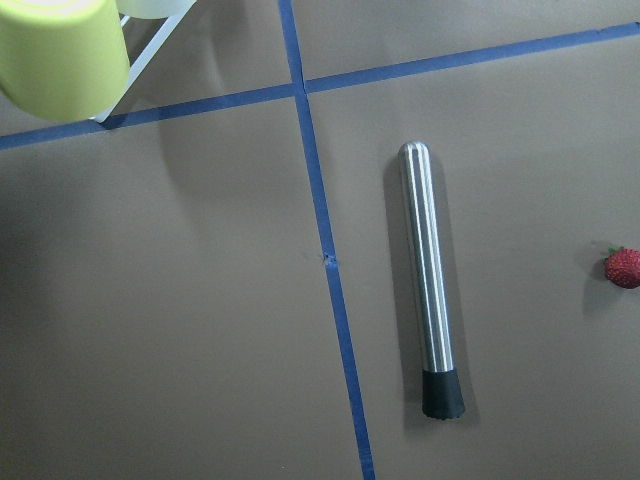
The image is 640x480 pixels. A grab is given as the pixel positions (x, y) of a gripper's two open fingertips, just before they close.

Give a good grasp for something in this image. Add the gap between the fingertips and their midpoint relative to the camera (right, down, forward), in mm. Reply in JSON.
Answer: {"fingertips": [[397, 281], [454, 275]], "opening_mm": 45, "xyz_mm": [82, 28, 362]}

